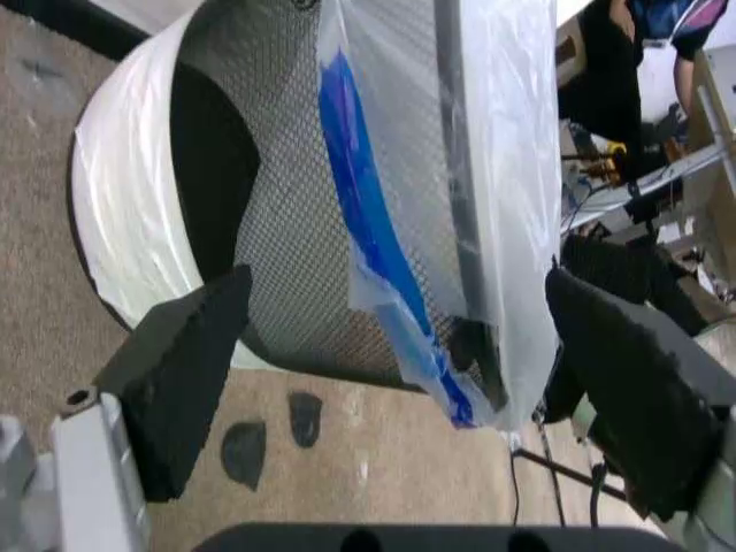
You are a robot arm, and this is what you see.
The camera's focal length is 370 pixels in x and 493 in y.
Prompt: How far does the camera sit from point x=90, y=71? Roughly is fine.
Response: ~46cm.

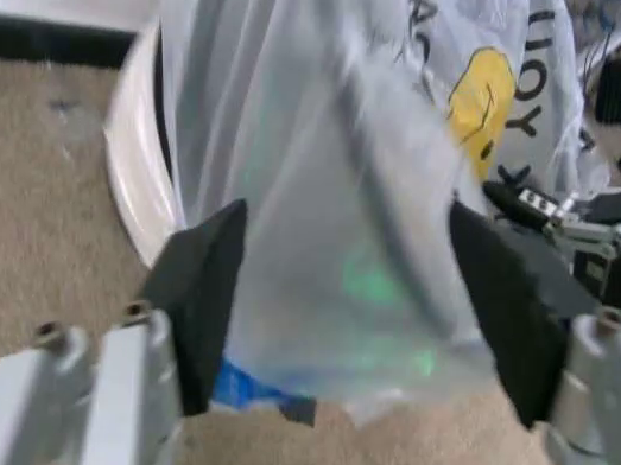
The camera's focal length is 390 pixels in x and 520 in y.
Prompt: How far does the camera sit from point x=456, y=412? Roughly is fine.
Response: ~67cm.

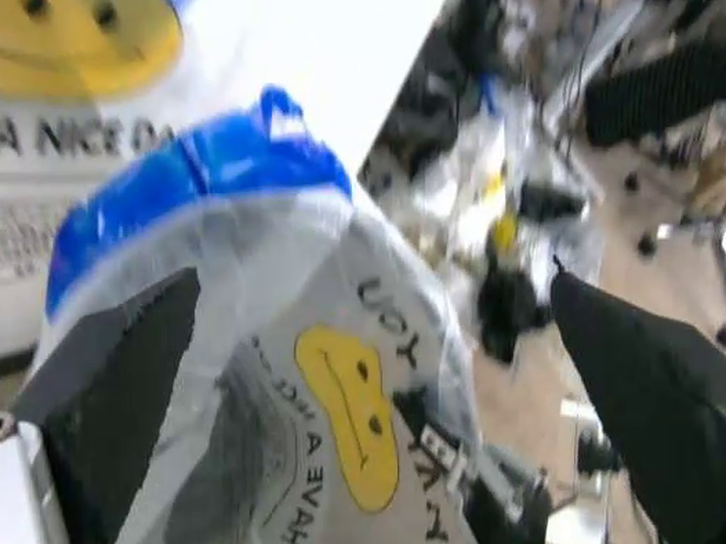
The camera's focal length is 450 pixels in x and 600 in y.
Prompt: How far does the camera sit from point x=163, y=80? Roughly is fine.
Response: ~34cm.

